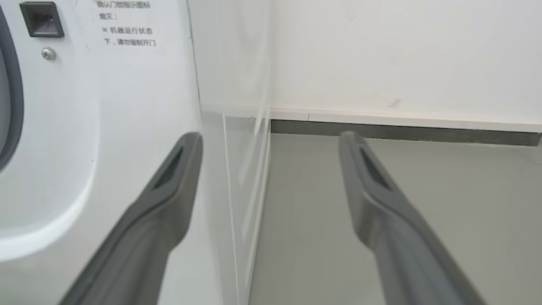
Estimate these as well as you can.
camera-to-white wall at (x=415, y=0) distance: 71.8 cm.
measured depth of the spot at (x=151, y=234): 7.7 cm.
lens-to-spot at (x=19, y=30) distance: 21.1 cm.
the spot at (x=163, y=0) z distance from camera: 17.2 cm.
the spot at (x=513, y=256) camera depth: 63.3 cm.
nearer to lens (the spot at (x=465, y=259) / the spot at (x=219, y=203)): The spot at (x=219, y=203).
